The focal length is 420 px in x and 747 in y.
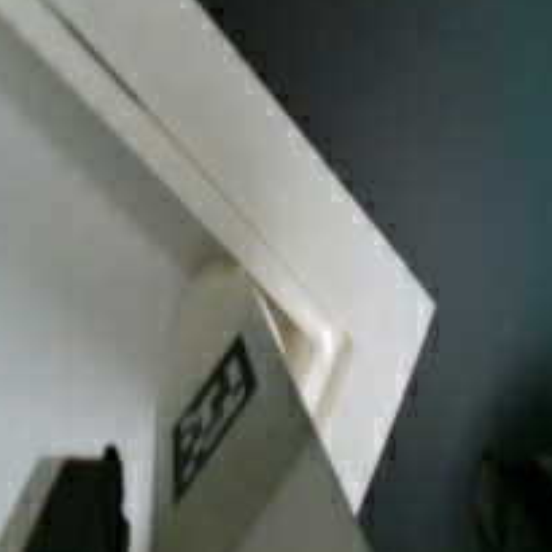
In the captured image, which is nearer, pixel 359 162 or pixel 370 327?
pixel 370 327

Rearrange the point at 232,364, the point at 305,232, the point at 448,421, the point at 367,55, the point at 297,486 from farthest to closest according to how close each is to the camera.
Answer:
the point at 448,421 > the point at 367,55 > the point at 305,232 > the point at 232,364 > the point at 297,486

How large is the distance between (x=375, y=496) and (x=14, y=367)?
13.4 centimetres

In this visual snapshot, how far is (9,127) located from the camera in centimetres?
12.4

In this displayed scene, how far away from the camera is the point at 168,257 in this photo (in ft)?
0.46

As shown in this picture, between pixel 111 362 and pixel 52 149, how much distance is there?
41 millimetres

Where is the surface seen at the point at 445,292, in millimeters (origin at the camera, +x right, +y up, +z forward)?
(67, -4, 168)

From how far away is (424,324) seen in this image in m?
0.13

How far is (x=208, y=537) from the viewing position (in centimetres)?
6.8

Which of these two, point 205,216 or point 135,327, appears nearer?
point 205,216

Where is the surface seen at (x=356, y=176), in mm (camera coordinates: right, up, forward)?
(29, 20, 154)

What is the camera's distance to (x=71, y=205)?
0.13 metres

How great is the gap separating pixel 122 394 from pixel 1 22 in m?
0.07

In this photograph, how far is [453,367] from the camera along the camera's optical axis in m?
0.17

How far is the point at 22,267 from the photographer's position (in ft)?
0.43

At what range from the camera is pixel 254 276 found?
119 mm

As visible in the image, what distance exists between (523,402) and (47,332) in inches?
7.32

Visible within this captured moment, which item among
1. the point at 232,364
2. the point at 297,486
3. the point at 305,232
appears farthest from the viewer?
the point at 305,232

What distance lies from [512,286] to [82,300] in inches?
6.40

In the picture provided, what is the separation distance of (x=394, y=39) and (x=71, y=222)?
0.11 m

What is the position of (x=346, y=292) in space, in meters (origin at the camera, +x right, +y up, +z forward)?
(0.021, -0.003, 0.126)

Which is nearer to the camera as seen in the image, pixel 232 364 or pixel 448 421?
pixel 232 364

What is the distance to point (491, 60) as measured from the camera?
0.521 ft
